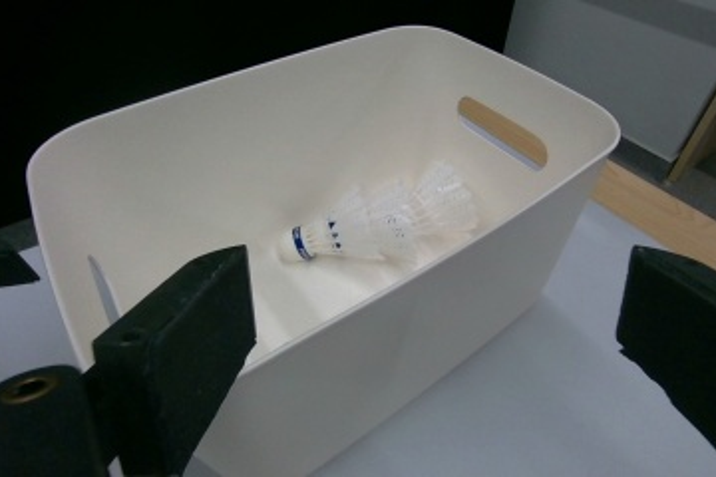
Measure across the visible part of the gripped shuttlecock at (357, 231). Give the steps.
Physical size ≈ 15.3 cm
Opposite edges: (281, 254), (472, 197)
Size in the image = √((472 - 281)² + (254 - 197)²) = 199 px
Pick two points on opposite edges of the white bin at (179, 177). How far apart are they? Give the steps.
Physical size ≈ 22.0 cm
Opposite edges: (287, 58), (399, 406)
Size in the image = √((399 - 287)² + (406 - 58)²) = 366 px
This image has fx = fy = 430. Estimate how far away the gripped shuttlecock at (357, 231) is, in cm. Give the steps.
Depth = focal length · physical size / size in the image = 430 · 15.3 / 199 = 33.1 cm
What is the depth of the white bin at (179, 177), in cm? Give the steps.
Depth = focal length · physical size / size in the image = 430 · 22.0 / 366 = 25.8 cm
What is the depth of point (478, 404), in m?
0.271
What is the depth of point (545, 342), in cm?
30.1
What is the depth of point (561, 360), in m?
0.291
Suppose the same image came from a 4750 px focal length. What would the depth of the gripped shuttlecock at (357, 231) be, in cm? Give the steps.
Depth = focal length · physical size / size in the image = 4750 · 15.3 / 199 = 365.2 cm
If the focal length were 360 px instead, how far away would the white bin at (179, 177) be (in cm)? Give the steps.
Depth = focal length · physical size / size in the image = 360 · 22.0 / 366 = 21.6 cm
